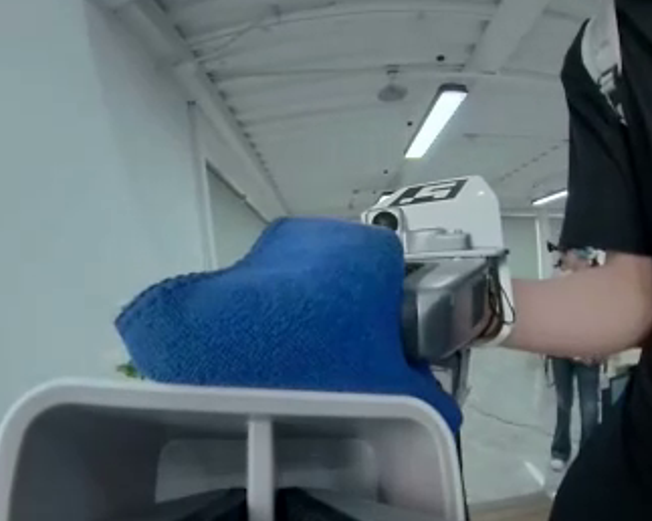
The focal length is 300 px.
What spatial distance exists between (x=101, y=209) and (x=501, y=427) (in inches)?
111.73

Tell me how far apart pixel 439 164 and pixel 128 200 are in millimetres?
3548

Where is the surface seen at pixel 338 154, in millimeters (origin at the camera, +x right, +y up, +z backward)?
(146, 1122, -3324)

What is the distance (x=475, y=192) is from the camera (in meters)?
0.188

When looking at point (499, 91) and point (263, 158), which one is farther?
point (263, 158)

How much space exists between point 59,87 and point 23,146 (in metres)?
0.276

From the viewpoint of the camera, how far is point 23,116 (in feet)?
1.823

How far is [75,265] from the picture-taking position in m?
0.698

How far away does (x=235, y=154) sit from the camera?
2.639m

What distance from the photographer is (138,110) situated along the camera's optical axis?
3.789 ft

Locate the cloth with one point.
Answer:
[285,314]

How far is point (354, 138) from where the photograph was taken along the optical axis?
9.922 feet

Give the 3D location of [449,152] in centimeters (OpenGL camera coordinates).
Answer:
(136.0, 120.8, -343.3)

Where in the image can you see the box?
(206, 427)

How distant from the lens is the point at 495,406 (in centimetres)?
238.9

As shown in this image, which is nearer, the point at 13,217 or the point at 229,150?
the point at 13,217

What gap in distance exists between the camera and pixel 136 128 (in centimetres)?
113.0

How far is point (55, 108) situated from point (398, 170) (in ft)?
12.080

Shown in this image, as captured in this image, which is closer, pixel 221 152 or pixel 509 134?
pixel 221 152
